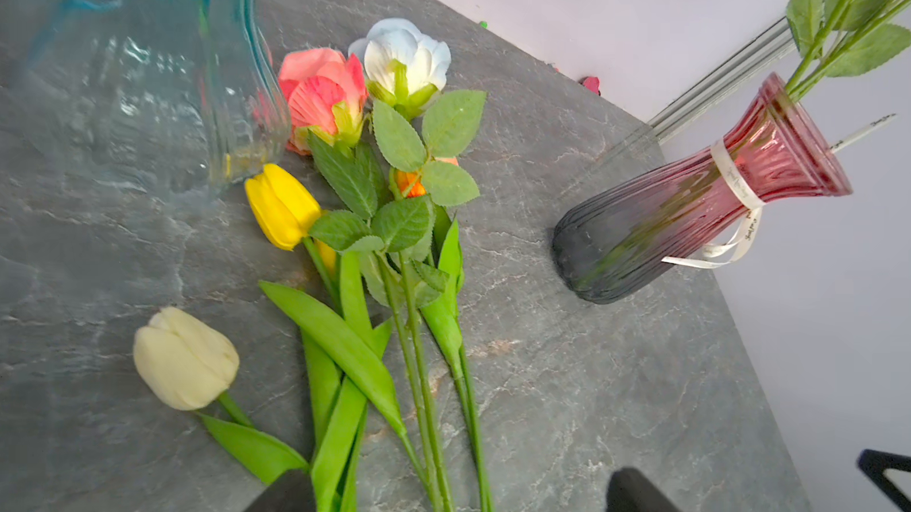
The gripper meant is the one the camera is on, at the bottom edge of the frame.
How far must the fingertips go to be at the maroon vase? [inches] Roughly is fine.
About 13 inches.
Would the tool's pointing direction hit within 1.7 inches of the yellow tulip at (283, 204)?
No.
pointing line of jaws within 2 inches of the cream tulip at (187, 359)
No.
What is the depth gap between the gripper fingertips and the yellow tulip at (283, 204), along the approach direction only? [inches] Roughly is fine.
About 6 inches.
